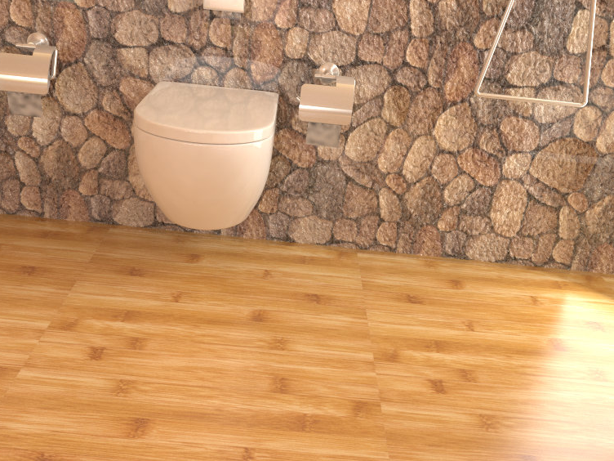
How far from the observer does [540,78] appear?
222 centimetres

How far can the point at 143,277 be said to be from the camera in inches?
83.2

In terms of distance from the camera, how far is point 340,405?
5.43ft

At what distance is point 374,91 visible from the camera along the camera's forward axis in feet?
7.32

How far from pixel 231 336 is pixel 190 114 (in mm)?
588

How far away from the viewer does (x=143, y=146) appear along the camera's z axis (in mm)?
1834

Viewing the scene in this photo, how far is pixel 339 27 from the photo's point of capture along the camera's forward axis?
216 cm

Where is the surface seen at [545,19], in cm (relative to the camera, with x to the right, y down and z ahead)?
(70, -62, 215)

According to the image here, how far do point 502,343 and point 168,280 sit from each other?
3.16ft

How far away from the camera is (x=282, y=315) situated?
2.00 meters

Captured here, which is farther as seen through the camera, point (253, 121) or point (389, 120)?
point (389, 120)

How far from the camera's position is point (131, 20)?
2147mm

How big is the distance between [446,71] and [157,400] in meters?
1.29

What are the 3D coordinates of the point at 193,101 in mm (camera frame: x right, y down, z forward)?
(-316, -357, 2008)

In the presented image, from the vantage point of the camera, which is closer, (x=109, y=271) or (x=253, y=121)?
(x=253, y=121)

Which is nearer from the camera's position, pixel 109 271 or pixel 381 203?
pixel 109 271

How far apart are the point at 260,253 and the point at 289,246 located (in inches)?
4.8

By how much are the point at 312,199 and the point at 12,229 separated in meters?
0.98

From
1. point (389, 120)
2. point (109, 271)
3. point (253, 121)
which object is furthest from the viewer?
point (389, 120)

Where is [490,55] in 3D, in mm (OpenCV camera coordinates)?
(518, -493, 2080)

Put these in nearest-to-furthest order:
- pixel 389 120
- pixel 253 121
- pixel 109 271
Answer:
1. pixel 253 121
2. pixel 109 271
3. pixel 389 120

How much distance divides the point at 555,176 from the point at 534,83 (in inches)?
12.4

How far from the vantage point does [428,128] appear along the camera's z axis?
89.7 inches
